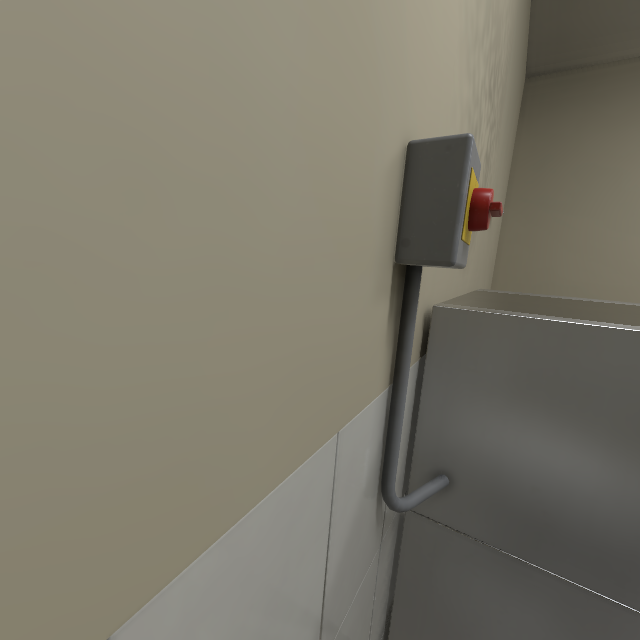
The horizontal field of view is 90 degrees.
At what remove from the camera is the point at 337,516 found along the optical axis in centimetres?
33.0

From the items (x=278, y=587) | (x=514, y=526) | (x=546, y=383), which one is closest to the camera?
(x=278, y=587)

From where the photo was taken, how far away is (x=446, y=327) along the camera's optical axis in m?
0.523

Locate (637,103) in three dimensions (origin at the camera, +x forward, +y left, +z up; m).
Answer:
(1.918, -1.911, 1.303)

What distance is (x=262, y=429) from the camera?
0.642ft

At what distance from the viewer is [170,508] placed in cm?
14.5

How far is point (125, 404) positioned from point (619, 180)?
112.28 inches

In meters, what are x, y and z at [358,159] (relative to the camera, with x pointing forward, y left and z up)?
(0.251, -0.030, 0.127)

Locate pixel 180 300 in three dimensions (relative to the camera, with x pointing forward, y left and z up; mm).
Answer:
(133, 58, 8)

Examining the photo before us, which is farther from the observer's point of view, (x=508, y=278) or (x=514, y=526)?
(x=508, y=278)

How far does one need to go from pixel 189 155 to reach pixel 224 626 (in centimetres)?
26.0

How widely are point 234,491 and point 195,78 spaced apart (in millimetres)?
200

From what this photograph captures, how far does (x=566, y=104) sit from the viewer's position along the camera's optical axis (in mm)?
2083

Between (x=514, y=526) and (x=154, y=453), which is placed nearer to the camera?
(x=154, y=453)

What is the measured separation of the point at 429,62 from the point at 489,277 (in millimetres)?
1962

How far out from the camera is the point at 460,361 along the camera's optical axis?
0.518 meters

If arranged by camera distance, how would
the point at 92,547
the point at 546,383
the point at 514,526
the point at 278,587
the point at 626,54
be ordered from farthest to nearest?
1. the point at 626,54
2. the point at 514,526
3. the point at 546,383
4. the point at 278,587
5. the point at 92,547

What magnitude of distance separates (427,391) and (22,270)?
1.812ft

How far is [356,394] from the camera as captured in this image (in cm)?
32.4

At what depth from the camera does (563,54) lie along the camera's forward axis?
6.303ft

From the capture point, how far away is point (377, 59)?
9.98 inches

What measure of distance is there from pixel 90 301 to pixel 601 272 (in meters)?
2.777

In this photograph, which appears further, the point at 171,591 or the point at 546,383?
the point at 546,383
